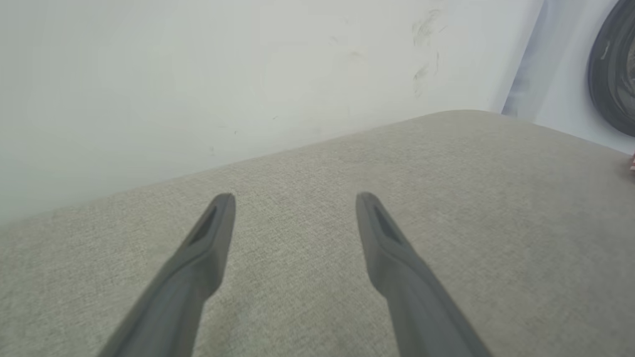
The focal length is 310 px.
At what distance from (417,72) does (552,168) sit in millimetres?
406

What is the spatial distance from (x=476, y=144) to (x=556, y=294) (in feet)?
0.732

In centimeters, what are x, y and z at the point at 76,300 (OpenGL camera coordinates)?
(-12.3, -6.2, -14.7)

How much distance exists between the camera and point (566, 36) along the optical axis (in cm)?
79.1

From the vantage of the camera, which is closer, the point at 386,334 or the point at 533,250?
the point at 386,334

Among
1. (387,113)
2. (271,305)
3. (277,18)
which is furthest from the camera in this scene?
(387,113)

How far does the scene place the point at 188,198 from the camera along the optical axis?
0.238 meters

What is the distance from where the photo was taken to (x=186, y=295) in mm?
65

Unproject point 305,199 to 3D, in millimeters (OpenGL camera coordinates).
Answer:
(-10, -16, -238)

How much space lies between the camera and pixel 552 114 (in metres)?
0.889

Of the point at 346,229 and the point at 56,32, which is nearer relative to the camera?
the point at 346,229

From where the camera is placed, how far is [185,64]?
377 millimetres

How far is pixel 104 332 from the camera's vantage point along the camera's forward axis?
0.133 m

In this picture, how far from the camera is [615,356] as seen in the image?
141 mm

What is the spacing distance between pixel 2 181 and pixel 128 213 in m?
0.224

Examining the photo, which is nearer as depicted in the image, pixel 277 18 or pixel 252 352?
pixel 252 352

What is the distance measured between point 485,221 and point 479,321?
92mm

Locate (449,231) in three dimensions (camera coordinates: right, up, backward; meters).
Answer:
(0.090, -0.036, -0.212)

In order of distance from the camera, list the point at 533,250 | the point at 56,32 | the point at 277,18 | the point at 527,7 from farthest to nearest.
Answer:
the point at 527,7 > the point at 277,18 > the point at 56,32 > the point at 533,250

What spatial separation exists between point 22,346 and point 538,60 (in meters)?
1.142

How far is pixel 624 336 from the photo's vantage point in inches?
5.93

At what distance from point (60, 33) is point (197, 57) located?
141mm

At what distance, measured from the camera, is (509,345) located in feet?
0.468
